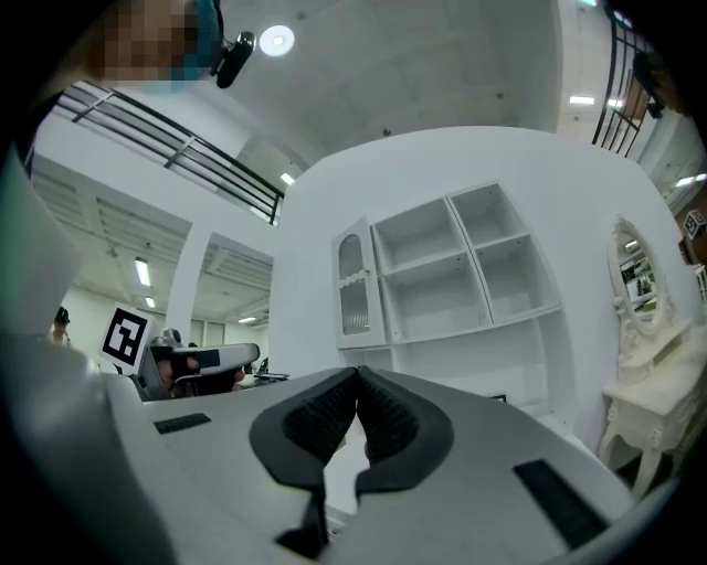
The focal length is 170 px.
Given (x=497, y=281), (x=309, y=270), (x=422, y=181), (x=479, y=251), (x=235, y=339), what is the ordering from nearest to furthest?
(x=479, y=251)
(x=497, y=281)
(x=422, y=181)
(x=309, y=270)
(x=235, y=339)

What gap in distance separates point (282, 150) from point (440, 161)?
11.216ft

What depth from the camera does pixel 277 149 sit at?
9.318 ft

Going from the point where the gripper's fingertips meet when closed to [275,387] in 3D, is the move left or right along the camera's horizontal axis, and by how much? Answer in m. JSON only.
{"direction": "left", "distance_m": 0.035}

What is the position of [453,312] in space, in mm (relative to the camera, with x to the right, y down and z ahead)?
(515, 163, 804)

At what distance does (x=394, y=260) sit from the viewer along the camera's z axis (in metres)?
1.07

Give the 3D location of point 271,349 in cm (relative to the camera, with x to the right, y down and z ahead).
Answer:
(-90.3, 71.5, 159.4)

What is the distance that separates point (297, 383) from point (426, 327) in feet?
2.96

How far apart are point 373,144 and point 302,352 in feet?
7.88

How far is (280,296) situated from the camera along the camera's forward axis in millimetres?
1714

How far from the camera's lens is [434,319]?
0.84 m

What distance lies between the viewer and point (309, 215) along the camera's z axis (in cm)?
183.0

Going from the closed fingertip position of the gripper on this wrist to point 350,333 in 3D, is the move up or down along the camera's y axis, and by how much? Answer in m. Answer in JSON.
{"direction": "down", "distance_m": 0.203}

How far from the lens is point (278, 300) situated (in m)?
1.71

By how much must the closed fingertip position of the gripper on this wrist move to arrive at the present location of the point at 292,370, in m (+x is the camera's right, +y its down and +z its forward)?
(-0.568, 0.741, 1.240)

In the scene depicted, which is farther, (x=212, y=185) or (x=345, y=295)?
(x=212, y=185)

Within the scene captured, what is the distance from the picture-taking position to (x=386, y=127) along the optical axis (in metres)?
3.34

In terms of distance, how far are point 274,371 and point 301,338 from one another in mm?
543

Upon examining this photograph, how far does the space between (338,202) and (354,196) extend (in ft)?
0.62

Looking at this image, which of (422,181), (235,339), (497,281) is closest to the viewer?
(497,281)

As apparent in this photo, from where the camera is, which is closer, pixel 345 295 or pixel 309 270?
pixel 345 295

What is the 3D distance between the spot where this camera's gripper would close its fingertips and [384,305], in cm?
69.3

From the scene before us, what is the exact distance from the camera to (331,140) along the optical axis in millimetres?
3569

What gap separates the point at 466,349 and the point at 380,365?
1.630 ft

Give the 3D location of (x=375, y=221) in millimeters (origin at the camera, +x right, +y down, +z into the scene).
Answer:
(151, -486, 1281)

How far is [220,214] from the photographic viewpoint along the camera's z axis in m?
1.46

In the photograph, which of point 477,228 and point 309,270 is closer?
point 477,228
